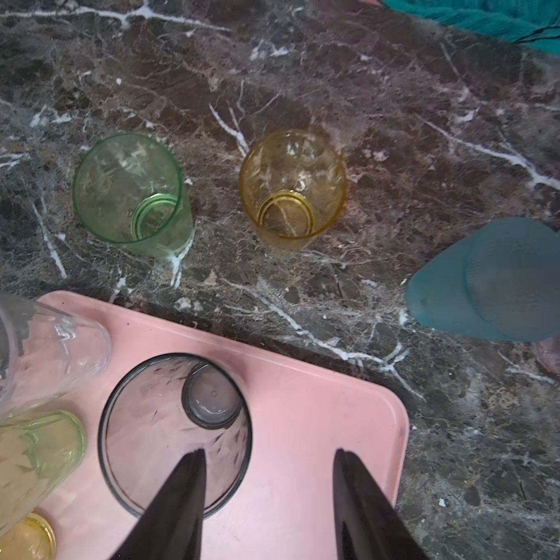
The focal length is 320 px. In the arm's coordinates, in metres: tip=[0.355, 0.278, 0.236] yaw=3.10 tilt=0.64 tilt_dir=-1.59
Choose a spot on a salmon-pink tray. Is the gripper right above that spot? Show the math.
Salmon-pink tray: at (316, 411)
Going straight down, the gripper lands at: (268, 386)
Gap right in the image ≈ 0.046 m
Gap up in the image ≈ -0.022 m
Image right, in the arm's axes = (cos(yaw), sin(yaw)) = (cos(3.10), sin(3.10)) = (-0.999, 0.042)
Image up, in the arm's axes = (-sin(yaw), cos(yaw)) = (-0.042, -0.999)
Move = gap right × image right + gap up × image up = 0.046 × (-0.999, 0.042) + (-0.022) × (-0.042, -0.999) = (-0.045, 0.024) m
New position = tip + move = (0.355, 0.278) + (-0.045, 0.024) = (0.310, 0.302) m
Distance to move = √((-0.045)² + 0.024²) = 0.051 m
Lined up (within 0.02 m)? 0.051 ≥ 0.02, so no
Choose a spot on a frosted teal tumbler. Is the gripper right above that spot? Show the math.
Frosted teal tumbler: at (496, 288)
Going straight down, the gripper lands at: (268, 386)
Gap right in the image ≈ 0.154 m
Gap up in the image ≈ 0.069 m
Image right, in the arm's axes = (cos(yaw), sin(yaw)) = (cos(3.10), sin(3.10)) = (-0.999, 0.042)
Image up, in the arm's axes = (-sin(yaw), cos(yaw)) = (-0.042, -0.999)
Move = gap right × image right + gap up × image up = 0.154 × (-0.999, 0.042) + 0.069 × (-0.042, -0.999) = (-0.157, -0.062) m
New position = tip + move = (0.355, 0.278) + (-0.157, -0.062) = (0.198, 0.216) m
Distance to move = √((-0.157)² + (-0.062)²) = 0.169 m
Lined up (within 0.02 m)? 0.169 ≥ 0.02, so no
